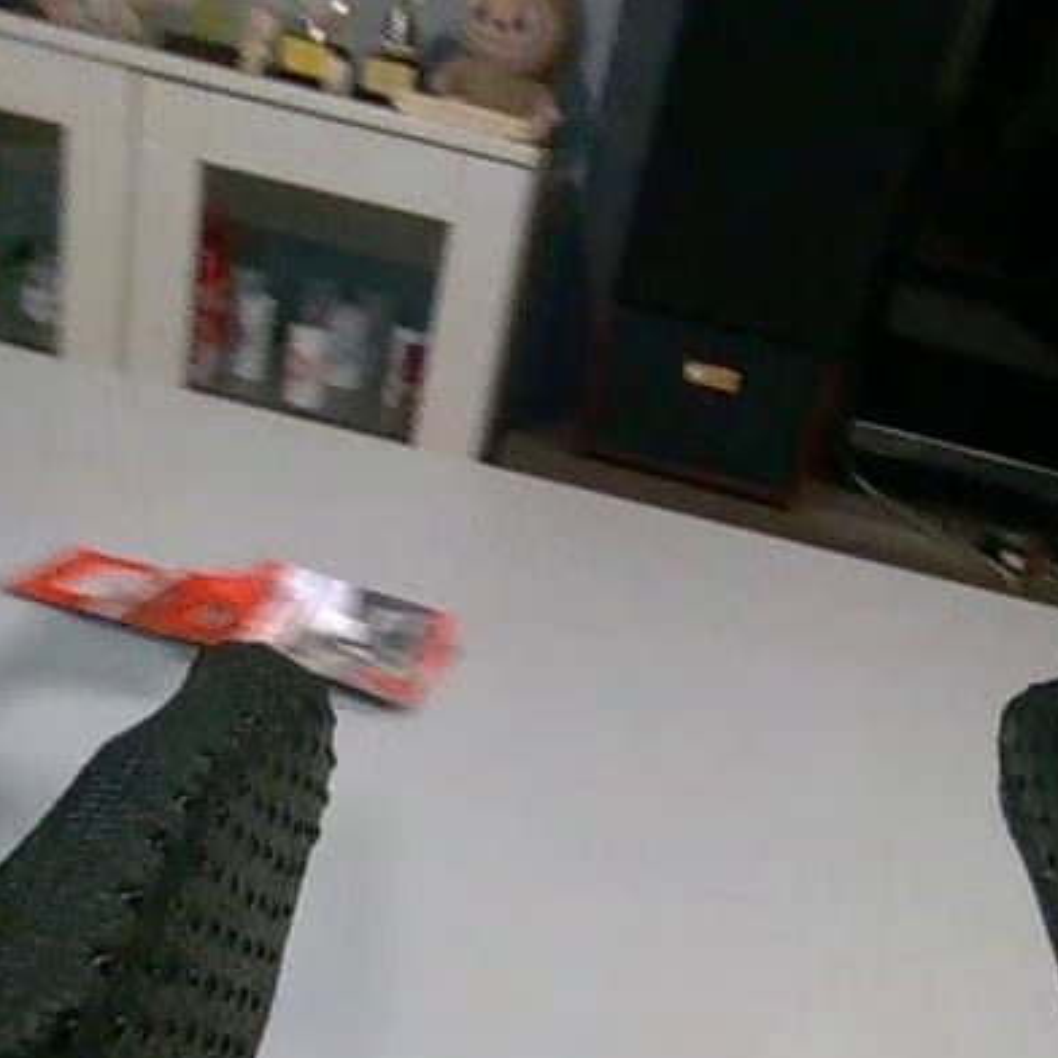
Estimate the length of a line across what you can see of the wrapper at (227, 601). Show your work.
Physical size ≈ 14.9 cm
Endpoints: (63, 553), (446, 666)
Size in pixels = √((446 - 63)² + (666 - 553)²) = 399 px
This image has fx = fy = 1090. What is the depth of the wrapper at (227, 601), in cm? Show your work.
Distance = focal length · physical size / size in pixels = 1090 · 14.9 / 399 = 40.7 cm
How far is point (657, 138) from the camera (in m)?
0.964
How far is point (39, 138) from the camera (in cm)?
97.2
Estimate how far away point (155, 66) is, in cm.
93.7
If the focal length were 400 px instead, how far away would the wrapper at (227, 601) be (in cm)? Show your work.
Distance = focal length · physical size / size in pixels = 400 · 14.9 / 399 = 14.9 cm
